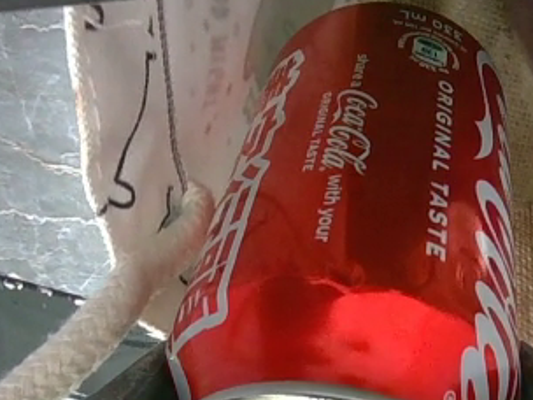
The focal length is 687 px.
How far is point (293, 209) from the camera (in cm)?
11.4
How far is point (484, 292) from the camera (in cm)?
11.4
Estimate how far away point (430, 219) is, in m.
0.115
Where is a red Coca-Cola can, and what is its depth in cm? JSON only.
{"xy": [357, 251], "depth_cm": 10.7}
